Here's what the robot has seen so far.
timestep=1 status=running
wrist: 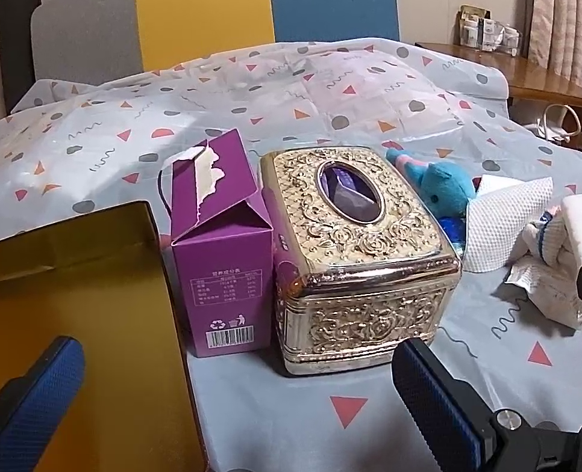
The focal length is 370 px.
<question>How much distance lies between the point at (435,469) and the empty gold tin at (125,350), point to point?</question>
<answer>25.5cm</answer>
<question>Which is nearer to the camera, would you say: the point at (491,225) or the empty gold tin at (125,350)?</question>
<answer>the empty gold tin at (125,350)</answer>
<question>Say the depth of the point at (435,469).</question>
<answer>20.1cm</answer>
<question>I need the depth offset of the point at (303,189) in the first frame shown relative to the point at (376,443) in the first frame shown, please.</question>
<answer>5.3cm</answer>
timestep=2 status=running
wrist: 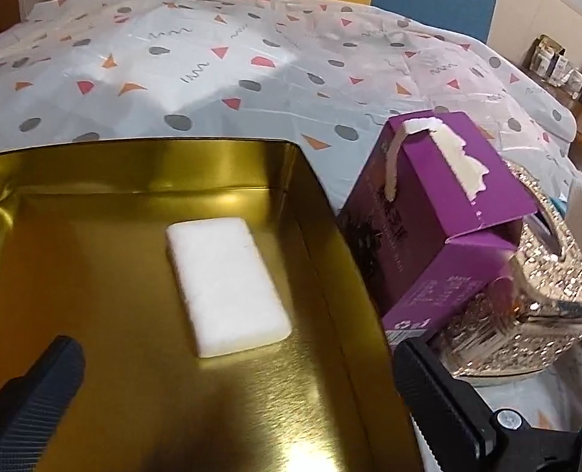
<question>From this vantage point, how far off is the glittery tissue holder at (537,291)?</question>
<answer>18.3cm</answer>
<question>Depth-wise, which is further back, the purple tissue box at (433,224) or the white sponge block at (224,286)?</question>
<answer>the white sponge block</answer>
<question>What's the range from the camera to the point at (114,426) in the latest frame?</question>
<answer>17.1cm</answer>
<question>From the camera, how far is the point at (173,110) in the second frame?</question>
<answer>37.9cm</answer>
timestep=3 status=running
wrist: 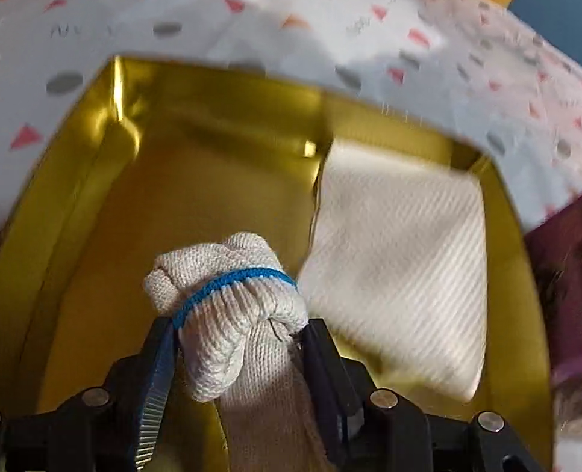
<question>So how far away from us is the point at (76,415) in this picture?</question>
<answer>6.3cm</answer>
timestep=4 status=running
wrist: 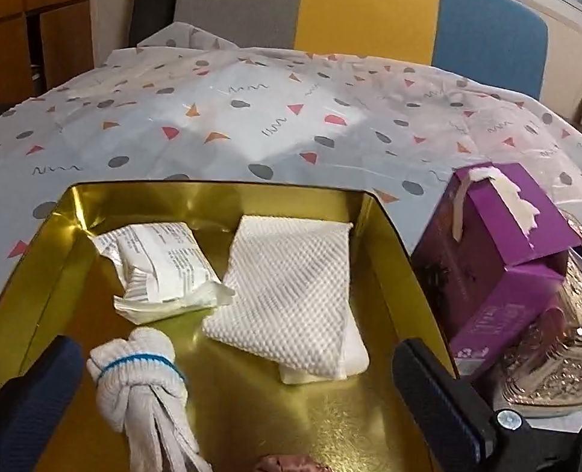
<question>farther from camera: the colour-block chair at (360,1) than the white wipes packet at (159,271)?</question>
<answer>yes</answer>
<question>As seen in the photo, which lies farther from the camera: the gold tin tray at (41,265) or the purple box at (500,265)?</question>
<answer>the gold tin tray</answer>
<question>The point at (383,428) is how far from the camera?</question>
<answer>21.4cm</answer>
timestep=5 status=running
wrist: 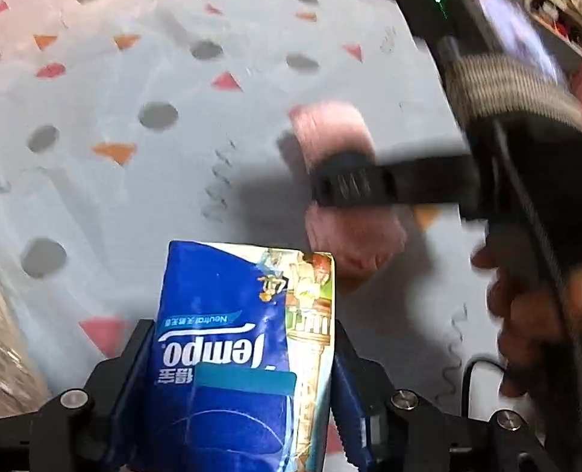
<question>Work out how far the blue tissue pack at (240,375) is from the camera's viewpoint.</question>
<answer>9.1cm</answer>
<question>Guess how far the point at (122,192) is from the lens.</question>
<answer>23.7cm</answer>
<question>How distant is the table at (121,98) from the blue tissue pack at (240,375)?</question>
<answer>28.1cm</answer>
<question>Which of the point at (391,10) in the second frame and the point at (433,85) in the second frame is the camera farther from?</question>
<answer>the point at (391,10) in the second frame</answer>
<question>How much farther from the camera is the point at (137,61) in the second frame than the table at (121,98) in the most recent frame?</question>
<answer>14.3cm</answer>
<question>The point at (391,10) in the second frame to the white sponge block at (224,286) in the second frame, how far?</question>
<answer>93.8cm</answer>
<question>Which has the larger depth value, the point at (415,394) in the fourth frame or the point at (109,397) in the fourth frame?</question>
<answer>the point at (109,397) in the fourth frame</answer>
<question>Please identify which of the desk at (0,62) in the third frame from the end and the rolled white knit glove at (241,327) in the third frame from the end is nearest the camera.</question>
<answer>the rolled white knit glove</answer>
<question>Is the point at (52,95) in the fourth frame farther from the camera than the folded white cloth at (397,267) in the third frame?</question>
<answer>yes</answer>
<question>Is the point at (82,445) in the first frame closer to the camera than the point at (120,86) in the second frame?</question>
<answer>yes</answer>
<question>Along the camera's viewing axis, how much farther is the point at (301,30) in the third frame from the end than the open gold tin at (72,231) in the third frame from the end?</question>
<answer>15.0cm</answer>
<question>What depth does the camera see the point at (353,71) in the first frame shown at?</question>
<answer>68.7cm</answer>
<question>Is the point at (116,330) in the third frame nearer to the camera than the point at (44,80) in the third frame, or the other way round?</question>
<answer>the point at (116,330) in the third frame</answer>
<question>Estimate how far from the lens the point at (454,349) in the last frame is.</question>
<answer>22.1cm</answer>
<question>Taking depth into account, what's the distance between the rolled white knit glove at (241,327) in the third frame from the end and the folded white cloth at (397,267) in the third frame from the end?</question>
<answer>10.5cm</answer>
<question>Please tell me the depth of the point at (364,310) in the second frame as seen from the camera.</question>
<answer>21.0cm</answer>
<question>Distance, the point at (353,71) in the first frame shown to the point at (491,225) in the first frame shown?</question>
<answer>47.8cm</answer>
